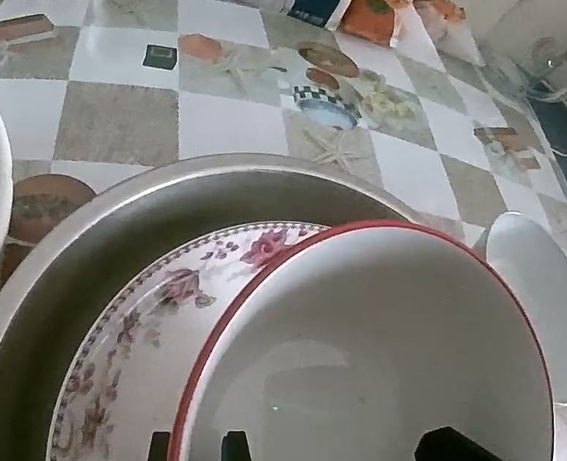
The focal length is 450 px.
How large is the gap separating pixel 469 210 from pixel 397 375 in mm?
210

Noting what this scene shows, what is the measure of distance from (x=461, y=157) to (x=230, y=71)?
0.645 feet

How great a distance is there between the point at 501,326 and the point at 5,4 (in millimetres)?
360

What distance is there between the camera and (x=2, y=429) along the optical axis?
95 mm

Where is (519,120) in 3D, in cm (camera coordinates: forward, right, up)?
(45.8, 27.3, 13.7)

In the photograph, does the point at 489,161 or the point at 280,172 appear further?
the point at 489,161

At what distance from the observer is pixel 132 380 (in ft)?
0.43

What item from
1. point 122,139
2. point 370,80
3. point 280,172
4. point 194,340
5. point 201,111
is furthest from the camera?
point 370,80

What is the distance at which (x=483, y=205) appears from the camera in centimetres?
33.6

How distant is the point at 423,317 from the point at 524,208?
0.29 m

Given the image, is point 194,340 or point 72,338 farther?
point 194,340

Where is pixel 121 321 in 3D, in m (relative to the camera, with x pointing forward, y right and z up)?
(0.128, -0.049, -0.027)

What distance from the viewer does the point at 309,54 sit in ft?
1.11

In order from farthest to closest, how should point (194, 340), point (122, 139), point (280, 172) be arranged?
1. point (122, 139)
2. point (280, 172)
3. point (194, 340)

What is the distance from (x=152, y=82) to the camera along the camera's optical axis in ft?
0.86

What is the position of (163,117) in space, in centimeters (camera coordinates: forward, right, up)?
(25.0, -6.6, 6.7)

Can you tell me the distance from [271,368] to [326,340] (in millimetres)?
22

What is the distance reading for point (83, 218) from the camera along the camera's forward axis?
0.13 metres

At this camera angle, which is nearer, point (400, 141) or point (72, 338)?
point (72, 338)

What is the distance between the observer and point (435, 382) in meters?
0.15

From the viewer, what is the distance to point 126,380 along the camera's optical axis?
0.13m

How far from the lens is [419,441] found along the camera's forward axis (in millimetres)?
147

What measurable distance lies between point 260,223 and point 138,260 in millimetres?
47
